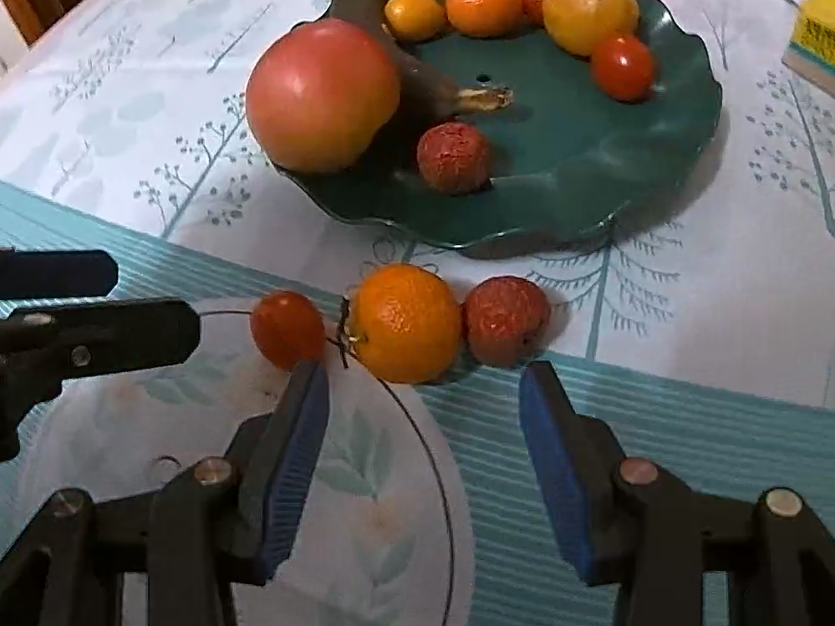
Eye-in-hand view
### How far off is the brown fruit at pixel (506, 312) from whoever took this picture?
16.2 centimeters

### Measured side to side, is the orange at pixel (404, 319) larger than 2 centimeters? Answer yes or no.
yes

### Give me the range from the camera to the orange at pixel (404, 319).
15.7 centimeters

